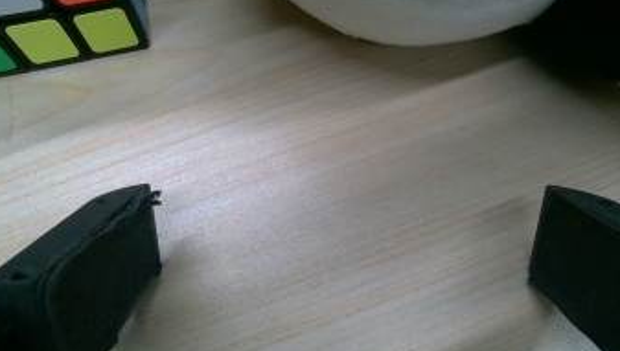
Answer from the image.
Seen from the camera, pixel (96, 192) lies at a depth of 10.8 cm.
Seen from the camera, the panda at (488, 8) lies at a depth of 8.8 cm.
Of pixel (409, 24) and pixel (214, 74), the one with the larger depth is pixel (214, 74).
The cube at (30, 8) appears at a camera distance of 10.7 cm.
In this photo, of pixel (505, 282) and pixel (319, 85), the more distant one is pixel (319, 85).
